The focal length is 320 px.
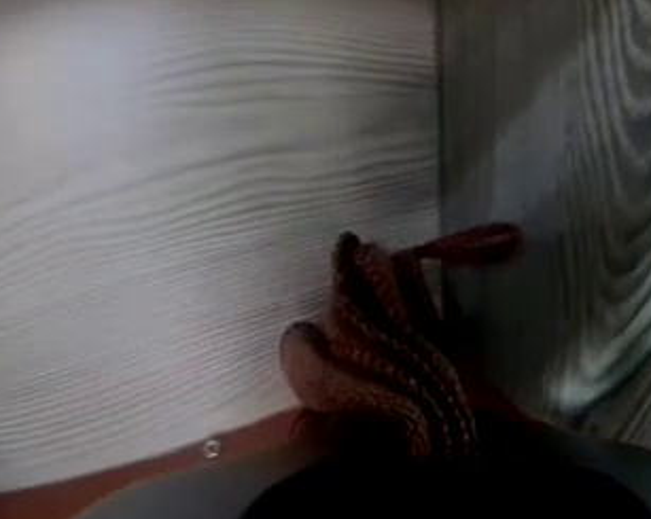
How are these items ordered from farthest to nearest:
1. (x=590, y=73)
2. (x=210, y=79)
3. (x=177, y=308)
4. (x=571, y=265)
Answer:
(x=177, y=308) → (x=210, y=79) → (x=571, y=265) → (x=590, y=73)

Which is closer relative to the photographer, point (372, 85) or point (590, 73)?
point (590, 73)

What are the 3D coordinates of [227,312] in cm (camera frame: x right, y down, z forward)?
(-3.7, 2.0, 12.6)

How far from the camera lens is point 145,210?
106 millimetres

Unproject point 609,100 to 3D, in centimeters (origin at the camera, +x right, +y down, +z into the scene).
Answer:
(6.6, -4.1, 5.2)

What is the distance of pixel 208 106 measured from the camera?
10.1 cm

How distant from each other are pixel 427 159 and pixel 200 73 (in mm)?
90

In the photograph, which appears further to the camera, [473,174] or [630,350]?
[473,174]

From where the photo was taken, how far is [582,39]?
0.177 feet

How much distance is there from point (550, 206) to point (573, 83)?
3.8cm

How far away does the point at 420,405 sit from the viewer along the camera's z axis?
0.083 metres

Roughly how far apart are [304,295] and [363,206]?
1.68 inches

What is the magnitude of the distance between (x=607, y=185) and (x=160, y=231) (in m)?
0.137

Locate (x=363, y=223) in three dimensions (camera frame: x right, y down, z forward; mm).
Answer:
(15, -14, 129)

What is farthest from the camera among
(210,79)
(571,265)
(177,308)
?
(177,308)

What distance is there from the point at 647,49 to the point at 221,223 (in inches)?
5.23

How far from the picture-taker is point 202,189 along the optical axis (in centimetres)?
10.9

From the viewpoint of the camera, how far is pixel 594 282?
2.77 inches

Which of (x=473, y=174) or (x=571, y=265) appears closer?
(x=571, y=265)

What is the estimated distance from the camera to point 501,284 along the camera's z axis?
4.41 inches

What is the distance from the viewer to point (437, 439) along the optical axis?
0.258 feet

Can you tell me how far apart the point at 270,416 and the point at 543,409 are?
0.396ft

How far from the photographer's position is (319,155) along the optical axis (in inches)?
4.53
